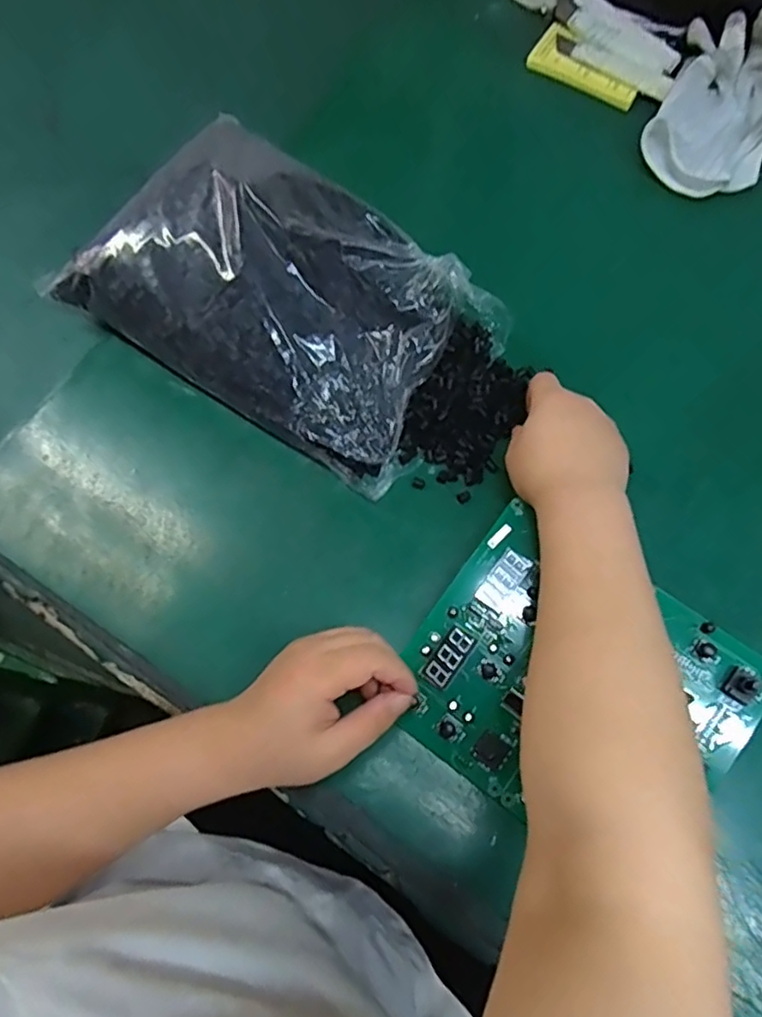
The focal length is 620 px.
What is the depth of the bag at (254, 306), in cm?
45.8
